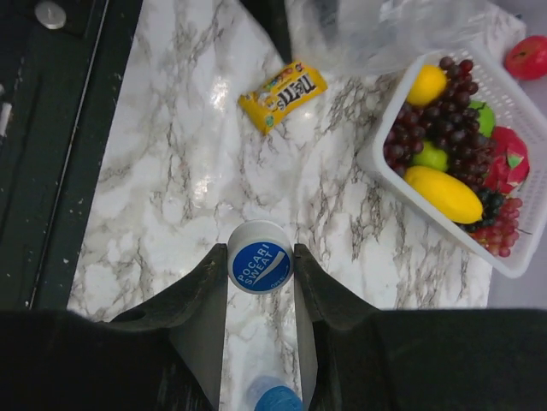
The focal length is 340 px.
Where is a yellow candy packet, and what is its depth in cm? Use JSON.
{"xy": [299, 81], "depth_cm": 47.3}
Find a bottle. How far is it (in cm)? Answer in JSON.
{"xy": [268, 394], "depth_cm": 42.0}
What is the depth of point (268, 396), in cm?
41.7
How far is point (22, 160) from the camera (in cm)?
37.0
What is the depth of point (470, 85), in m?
0.488
